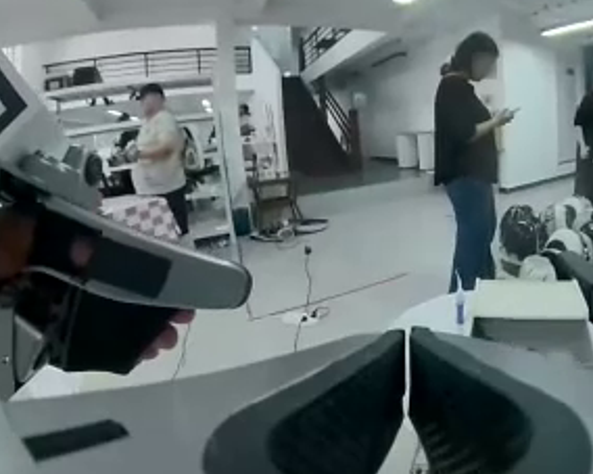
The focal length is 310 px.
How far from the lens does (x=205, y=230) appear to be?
133.88 inches

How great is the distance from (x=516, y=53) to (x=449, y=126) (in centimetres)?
354.1

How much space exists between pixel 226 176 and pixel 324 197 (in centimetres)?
128.6

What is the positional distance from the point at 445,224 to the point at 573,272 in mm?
2435

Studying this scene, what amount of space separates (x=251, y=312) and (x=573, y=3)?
5.212m

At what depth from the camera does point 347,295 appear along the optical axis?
2.135 metres

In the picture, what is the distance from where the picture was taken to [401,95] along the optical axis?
15.077 feet

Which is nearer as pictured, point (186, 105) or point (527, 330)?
point (527, 330)

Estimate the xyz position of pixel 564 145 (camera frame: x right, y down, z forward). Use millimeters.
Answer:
(4326, -1410, 3747)

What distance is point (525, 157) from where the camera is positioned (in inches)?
143.22

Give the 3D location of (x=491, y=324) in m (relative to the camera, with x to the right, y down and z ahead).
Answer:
(0.381, 0.197, 0.562)

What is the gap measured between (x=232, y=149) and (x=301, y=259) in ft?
5.413

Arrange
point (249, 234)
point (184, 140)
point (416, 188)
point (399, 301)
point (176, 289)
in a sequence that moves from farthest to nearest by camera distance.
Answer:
point (416, 188) > point (249, 234) > point (184, 140) > point (399, 301) > point (176, 289)

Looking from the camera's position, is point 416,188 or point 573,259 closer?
point 573,259

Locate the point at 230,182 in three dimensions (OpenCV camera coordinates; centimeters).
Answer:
(-76.2, -60.0, 373.1)

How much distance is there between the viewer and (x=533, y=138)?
3.577 meters

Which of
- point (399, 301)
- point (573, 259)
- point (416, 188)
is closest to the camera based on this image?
point (573, 259)

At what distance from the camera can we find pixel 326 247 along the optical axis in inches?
118.22

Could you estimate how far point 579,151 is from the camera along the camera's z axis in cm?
192.2

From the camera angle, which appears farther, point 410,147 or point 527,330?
point 410,147

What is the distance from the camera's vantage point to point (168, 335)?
7.61 inches

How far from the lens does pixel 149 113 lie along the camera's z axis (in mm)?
2418

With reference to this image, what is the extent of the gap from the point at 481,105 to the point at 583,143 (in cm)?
169.1
